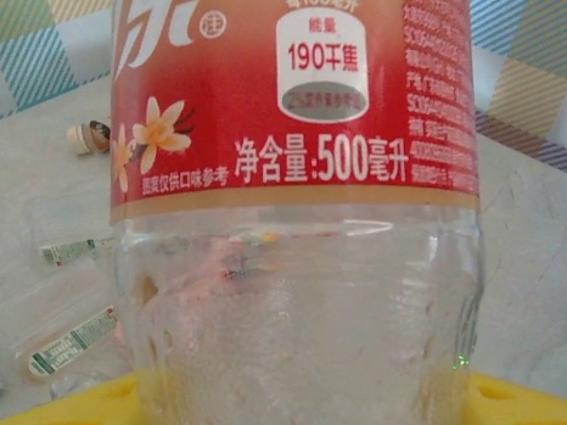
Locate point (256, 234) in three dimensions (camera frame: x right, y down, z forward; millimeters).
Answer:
(-3, 3, 60)

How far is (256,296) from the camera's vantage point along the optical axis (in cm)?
6.0

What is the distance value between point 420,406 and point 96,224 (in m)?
0.416

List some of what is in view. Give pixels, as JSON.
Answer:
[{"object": "clear plastic bottle", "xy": [292, 163]}]

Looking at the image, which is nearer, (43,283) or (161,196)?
(161,196)

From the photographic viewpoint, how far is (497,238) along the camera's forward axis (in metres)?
0.485

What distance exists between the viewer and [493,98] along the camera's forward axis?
0.655 metres

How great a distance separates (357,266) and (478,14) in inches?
25.89

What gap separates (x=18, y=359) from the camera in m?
0.387

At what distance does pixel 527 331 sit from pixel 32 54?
67.4 cm

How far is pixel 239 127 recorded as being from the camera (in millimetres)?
61

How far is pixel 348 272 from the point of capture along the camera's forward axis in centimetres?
6.1

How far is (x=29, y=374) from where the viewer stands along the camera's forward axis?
35.4 cm

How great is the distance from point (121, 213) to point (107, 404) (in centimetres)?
3.0

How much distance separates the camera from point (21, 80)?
652mm

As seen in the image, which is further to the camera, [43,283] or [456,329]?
[43,283]

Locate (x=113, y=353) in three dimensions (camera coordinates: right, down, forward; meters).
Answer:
(-0.137, 0.115, 0.392)

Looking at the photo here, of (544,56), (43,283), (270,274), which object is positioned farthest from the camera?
(544,56)
